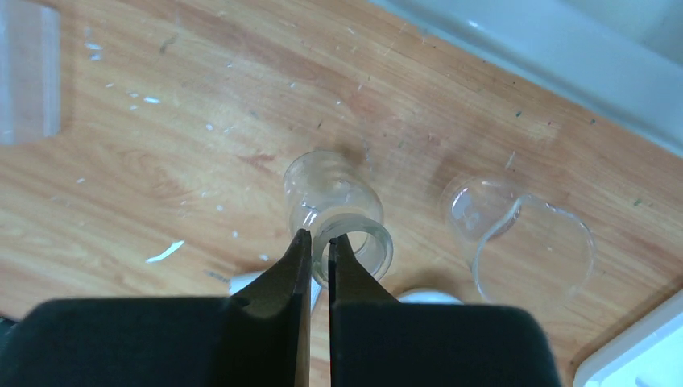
Query: Determine whether the spot at (408,157) is located at a distance greater than 5.1 inches from the camera.
Result: Yes.
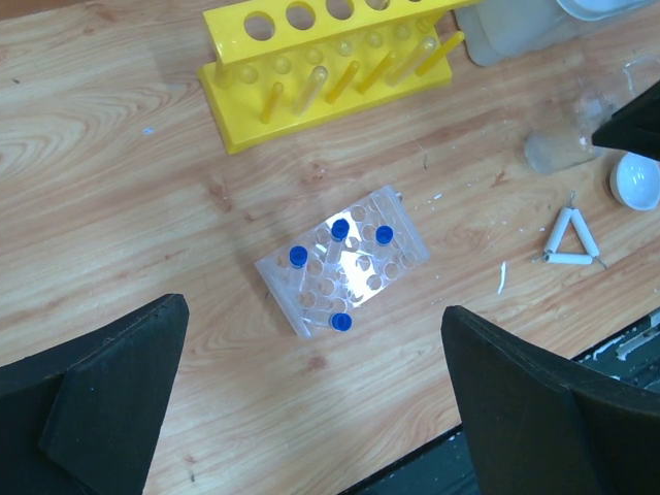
Query: Determine whether the spot at (57,359) is located at a distance greater than 1.6 inches from the camera.
Result: Yes.
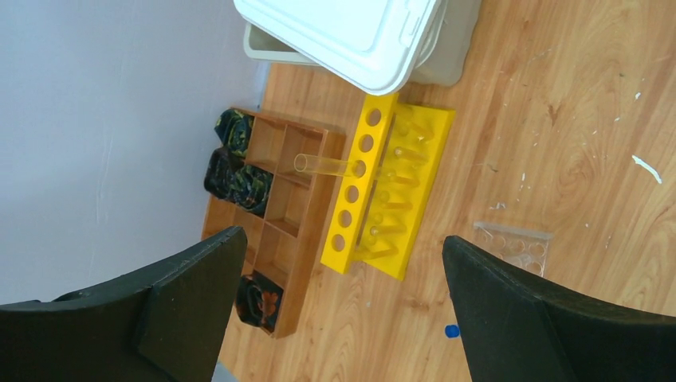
Query: Determine whether the spot at (234,331) is located at a distance greater than 16 inches from the camera.
Result: Yes.
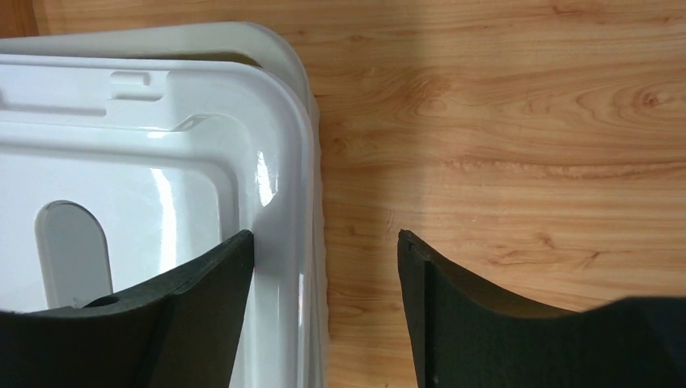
Query: Determine whether the spot at (417,216) is located at a distance greater than 6 inches from the camera.
Result: Yes.
